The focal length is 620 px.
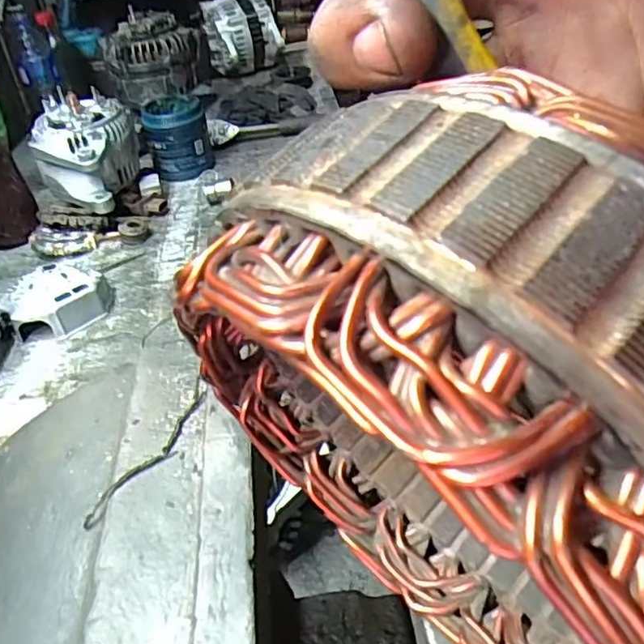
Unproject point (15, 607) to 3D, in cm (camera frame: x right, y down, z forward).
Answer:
(-8.8, 8.1, 18.2)

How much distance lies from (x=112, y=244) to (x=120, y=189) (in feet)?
0.30

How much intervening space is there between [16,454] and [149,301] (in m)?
0.47

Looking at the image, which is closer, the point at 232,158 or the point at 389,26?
the point at 389,26

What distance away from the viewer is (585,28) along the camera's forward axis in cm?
14.0

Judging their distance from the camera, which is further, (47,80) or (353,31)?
(47,80)

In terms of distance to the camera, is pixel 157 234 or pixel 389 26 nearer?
pixel 389 26

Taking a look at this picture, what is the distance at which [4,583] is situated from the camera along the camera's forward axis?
0.19 m

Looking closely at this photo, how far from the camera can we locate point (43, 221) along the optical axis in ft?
2.56

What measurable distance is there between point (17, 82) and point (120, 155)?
32.8 centimetres

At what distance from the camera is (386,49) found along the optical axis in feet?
0.36

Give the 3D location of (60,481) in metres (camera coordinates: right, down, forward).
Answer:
(-0.089, 0.054, 0.214)

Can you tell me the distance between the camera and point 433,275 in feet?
0.22

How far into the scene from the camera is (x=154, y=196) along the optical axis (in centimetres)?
85.6

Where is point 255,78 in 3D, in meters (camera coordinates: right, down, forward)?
(-0.142, -0.521, 1.292)

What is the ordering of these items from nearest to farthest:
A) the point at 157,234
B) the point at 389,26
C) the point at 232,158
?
the point at 389,26, the point at 157,234, the point at 232,158

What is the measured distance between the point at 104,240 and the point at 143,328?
0.680ft

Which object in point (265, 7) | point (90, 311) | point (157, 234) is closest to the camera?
point (90, 311)

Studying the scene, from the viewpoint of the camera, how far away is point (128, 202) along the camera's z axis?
838mm

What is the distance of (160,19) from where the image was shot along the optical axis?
1.02 metres

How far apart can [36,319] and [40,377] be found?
0.06 meters

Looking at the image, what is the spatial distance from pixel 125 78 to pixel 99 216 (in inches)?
15.07

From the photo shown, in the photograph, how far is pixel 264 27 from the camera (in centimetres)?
126.5
